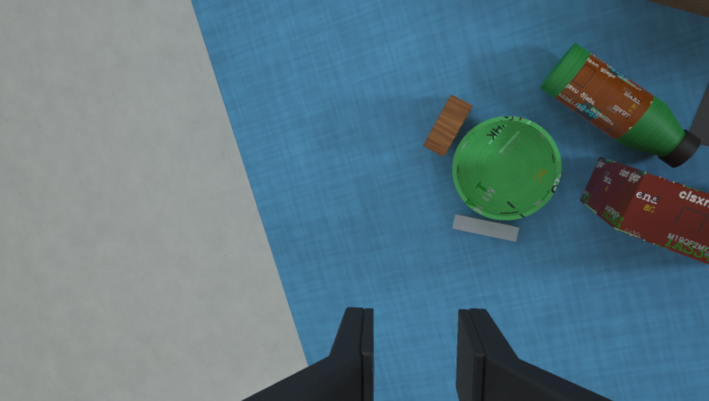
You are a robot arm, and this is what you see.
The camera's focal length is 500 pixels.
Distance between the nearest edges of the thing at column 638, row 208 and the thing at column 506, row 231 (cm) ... 5.9cm
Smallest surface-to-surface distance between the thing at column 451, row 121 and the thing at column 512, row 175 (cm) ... 0.6cm
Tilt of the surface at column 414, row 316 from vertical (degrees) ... 90 degrees
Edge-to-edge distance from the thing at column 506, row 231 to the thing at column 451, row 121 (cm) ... 6.1cm
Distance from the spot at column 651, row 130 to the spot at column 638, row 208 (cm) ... 9.9cm
